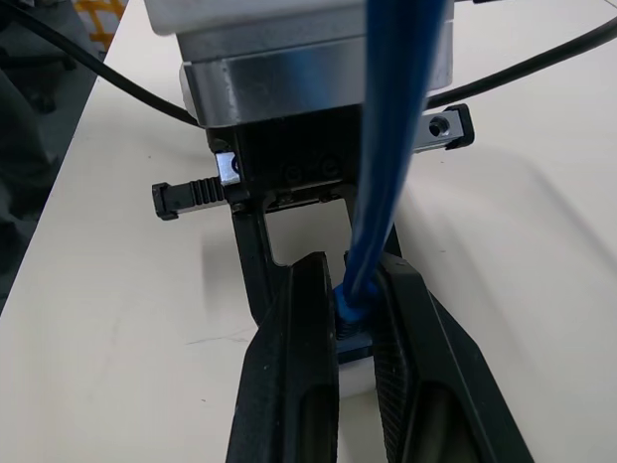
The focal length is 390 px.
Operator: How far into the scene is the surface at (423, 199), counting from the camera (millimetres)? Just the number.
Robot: 189
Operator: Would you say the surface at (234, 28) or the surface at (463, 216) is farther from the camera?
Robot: surface at (463, 216)
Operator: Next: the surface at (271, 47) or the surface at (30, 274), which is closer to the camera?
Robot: surface at (271, 47)
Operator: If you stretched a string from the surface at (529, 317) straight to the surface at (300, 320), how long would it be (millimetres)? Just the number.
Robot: 118
